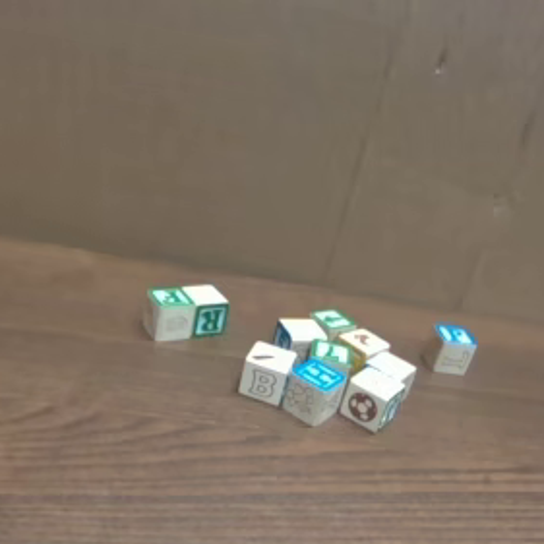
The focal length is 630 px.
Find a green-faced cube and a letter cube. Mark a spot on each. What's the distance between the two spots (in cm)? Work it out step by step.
Green-faced cube: at (171, 306), depth ≈ 47.6 cm
Letter cube: at (270, 359), depth ≈ 43.5 cm
Difference across the image ≈ 8.3 cm
Depth difference = 47.6 - 43.5 = 4.1 cm
Distance = √(difference across the image² + depth difference²) = √(8.3² + 4.1²) = 9.3 cm
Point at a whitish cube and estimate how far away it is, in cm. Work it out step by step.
Pixel: (450, 349)
Opposite edges: (440, 371), (461, 328)
Apparent span = √((461 - 440)² + (371 - 328)²) = 48 px
Physical span ≈ 4.0 cm
Depth = focal length × physical span / apparent span = 630 × 4.0 / 48 = 52.5 cm
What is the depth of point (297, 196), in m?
0.601
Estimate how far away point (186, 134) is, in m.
0.572
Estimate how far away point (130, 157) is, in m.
0.582
